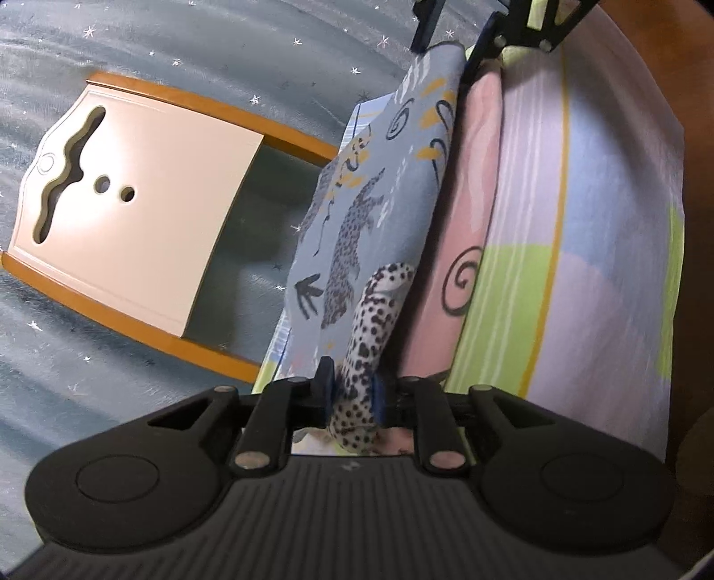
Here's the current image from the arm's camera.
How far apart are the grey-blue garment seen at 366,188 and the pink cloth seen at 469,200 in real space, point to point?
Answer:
Approximately 7.3 cm
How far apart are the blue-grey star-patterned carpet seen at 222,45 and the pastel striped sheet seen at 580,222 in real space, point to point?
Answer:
Approximately 67.7 cm
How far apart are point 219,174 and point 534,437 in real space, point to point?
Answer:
Approximately 49.2 cm
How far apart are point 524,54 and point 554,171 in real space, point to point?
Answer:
Approximately 10.9 cm
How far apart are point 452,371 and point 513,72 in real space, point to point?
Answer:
Approximately 18.9 cm
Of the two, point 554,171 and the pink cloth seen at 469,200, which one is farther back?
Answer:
The pink cloth seen at 469,200
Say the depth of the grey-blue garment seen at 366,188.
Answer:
Approximately 20.6 cm
